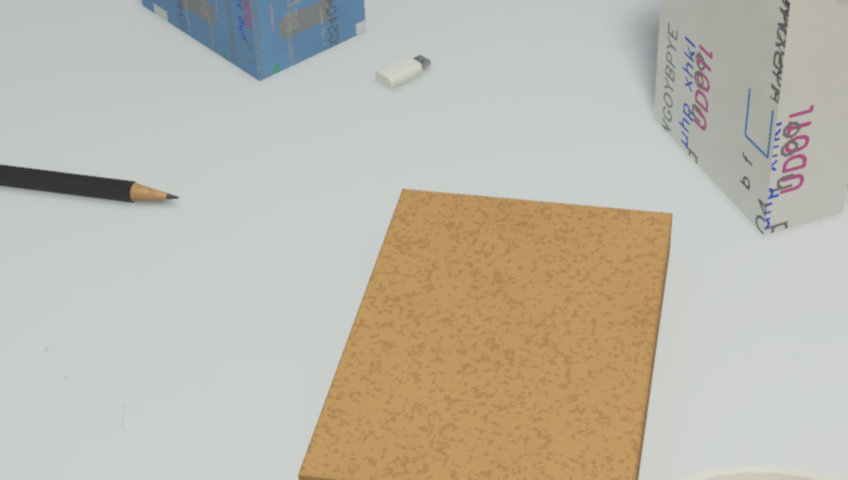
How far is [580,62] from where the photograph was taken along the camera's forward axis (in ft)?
2.368

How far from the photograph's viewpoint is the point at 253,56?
713 mm

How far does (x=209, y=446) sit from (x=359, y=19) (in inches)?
10.66

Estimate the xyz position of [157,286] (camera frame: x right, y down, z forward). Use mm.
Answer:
(-102, 18, 608)

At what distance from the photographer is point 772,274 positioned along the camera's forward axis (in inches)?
23.58

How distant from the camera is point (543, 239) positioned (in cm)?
58.8

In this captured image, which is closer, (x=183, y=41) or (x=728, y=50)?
(x=728, y=50)

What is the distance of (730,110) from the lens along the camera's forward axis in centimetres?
61.5

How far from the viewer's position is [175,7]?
0.751 meters

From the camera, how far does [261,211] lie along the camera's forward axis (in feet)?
2.109

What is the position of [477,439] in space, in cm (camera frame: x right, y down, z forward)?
(1.7, 6.4, 50.9)

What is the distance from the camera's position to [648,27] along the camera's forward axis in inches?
29.28

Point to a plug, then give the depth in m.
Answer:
(401, 71), 0.709 m

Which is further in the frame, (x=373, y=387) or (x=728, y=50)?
(x=728, y=50)

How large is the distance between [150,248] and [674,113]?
8.73 inches

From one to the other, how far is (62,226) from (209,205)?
0.059 metres

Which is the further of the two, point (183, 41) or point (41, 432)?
point (183, 41)

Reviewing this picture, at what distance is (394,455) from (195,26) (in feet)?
1.010
